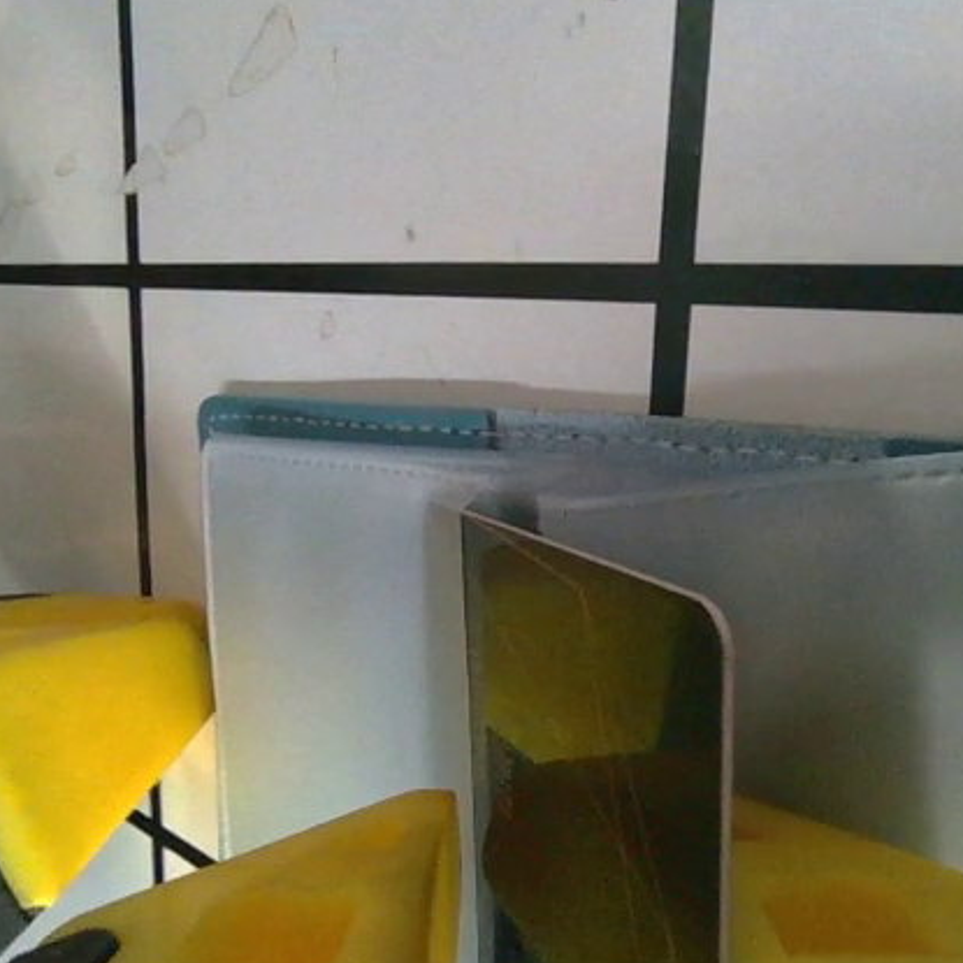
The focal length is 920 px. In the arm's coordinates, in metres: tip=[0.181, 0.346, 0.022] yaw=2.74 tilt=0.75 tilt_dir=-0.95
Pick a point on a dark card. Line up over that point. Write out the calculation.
Dark card: pixel (602, 746)
Where the gripper would land: (553, 837)
Offset right in the picture ≈ 0.014 m
Offset up in the picture ≈ 0.016 m
Picture right, in the arm's axes = (cos(yaw), sin(yaw)) = (cos(2.74), sin(2.74)) = (-0.920, 0.391)
Picture up, in the arm's axes = (-sin(yaw), cos(yaw)) = (-0.391, -0.920)
Move = offset right × picture right + offset up × picture up = 0.014 × (-0.920, 0.391) + 0.016 × (-0.391, -0.920) = (-0.019, -0.009) m
Goal = tip + move = (0.181, 0.346) + (-0.019, -0.009) = (0.162, 0.337) m
Distance to move = √((-0.019)² + (-0.009)²) = 0.021 m
Lined up before the move (within 0.02 m)? 0.021 ≥ 0.02, so no
